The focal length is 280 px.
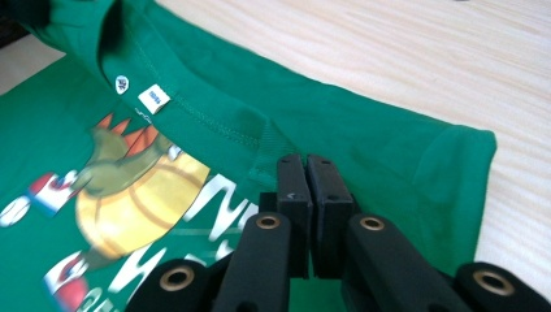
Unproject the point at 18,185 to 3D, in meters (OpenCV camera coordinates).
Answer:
(-0.172, 0.020, 0.188)

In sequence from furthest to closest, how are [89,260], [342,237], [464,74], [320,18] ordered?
[320,18], [464,74], [89,260], [342,237]

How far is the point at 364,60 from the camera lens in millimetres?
226

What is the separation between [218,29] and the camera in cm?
26.2

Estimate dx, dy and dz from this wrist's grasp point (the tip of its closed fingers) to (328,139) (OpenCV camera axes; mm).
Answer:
(26, -17, 76)

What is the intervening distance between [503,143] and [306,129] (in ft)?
0.409

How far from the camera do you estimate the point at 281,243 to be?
0.203 ft

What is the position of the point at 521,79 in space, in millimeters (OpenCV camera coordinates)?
(179, -55, 203)

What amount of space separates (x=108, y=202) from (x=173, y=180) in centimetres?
4.2

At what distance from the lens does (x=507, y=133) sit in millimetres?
181

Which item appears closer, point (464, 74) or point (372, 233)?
point (372, 233)

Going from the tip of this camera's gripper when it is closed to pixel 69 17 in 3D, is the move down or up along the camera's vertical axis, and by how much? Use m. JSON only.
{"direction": "up", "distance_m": 0.090}

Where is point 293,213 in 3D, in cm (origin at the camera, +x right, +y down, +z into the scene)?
(0.5, 1.5, 7.4)

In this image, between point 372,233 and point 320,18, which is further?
point 320,18

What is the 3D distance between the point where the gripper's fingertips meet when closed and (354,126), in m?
0.095

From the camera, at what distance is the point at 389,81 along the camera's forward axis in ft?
0.696

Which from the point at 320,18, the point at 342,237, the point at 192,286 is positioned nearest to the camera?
the point at 192,286

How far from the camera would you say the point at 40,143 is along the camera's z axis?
0.671 ft

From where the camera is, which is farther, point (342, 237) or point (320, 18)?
point (320, 18)

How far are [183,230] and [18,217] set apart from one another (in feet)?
0.355

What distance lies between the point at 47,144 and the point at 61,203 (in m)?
0.055

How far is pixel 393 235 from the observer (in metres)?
0.064

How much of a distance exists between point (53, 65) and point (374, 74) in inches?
10.93

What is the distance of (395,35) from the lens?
9.41 inches

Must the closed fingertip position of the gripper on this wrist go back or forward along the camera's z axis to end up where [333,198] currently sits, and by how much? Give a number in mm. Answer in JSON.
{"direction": "back", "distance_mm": 37}

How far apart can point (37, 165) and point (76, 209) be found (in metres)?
0.053

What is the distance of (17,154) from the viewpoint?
7.89 inches
